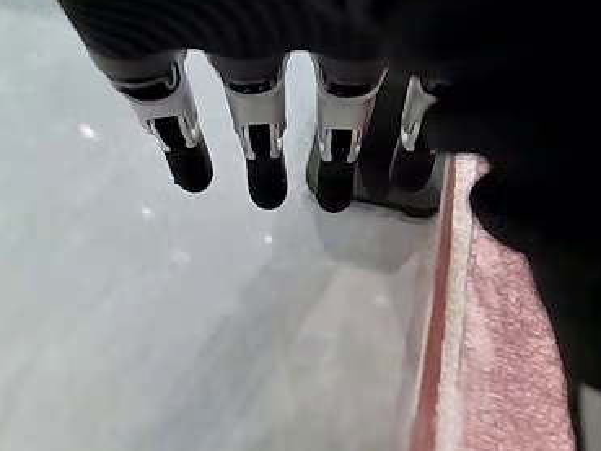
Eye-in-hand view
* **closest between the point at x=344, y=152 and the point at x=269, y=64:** The point at x=269, y=64
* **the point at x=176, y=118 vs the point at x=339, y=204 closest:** The point at x=176, y=118
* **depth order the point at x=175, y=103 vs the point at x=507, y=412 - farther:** The point at x=507, y=412
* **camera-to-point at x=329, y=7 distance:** 6.9 cm
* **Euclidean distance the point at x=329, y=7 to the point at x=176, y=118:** 8.1 cm
